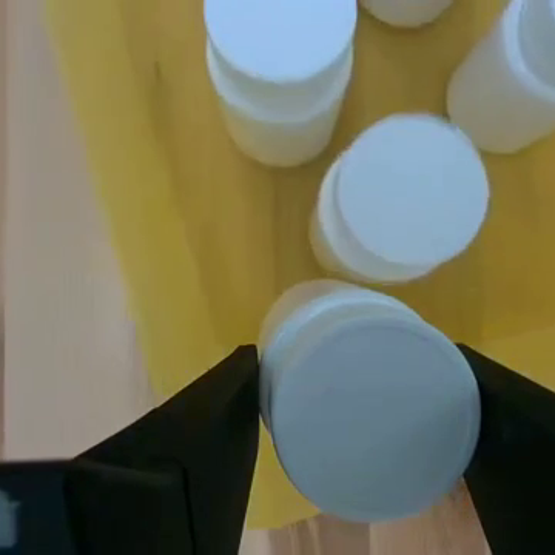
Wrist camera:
is the cap seen at (282,384) more right than the gripper fingers
(Y/N)
N
